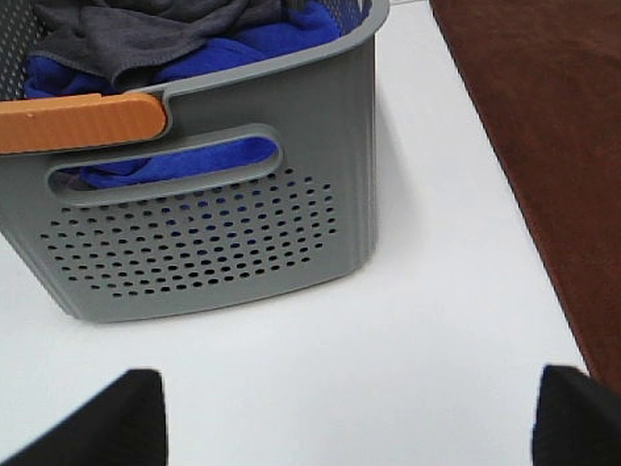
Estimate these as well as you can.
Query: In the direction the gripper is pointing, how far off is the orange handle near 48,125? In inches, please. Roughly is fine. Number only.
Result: 8
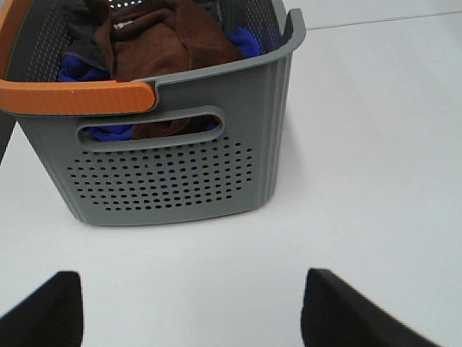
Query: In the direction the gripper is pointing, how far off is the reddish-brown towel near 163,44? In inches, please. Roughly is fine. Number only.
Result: 16
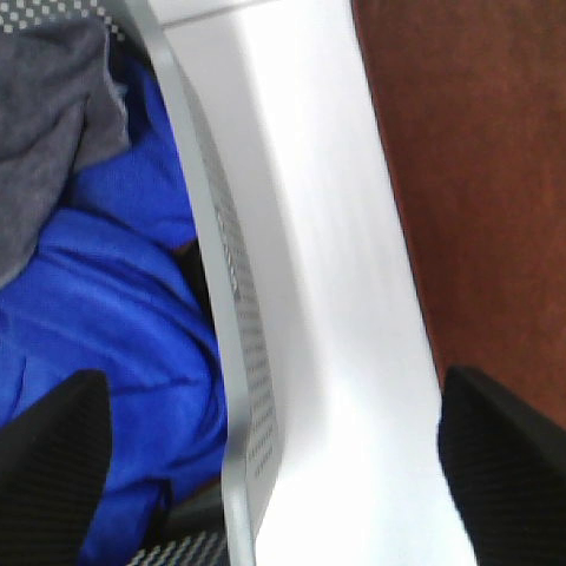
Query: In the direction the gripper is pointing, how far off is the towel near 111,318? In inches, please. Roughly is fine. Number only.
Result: 8
